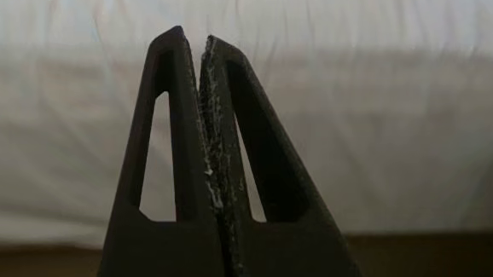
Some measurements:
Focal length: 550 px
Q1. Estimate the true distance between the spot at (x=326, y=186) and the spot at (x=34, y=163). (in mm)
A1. 265 mm

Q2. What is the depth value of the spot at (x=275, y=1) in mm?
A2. 455 mm

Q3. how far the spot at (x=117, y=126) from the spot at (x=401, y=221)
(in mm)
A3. 305 mm

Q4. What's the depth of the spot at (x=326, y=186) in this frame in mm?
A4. 533 mm

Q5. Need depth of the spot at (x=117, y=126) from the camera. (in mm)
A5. 457 mm

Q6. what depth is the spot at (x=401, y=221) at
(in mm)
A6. 593 mm

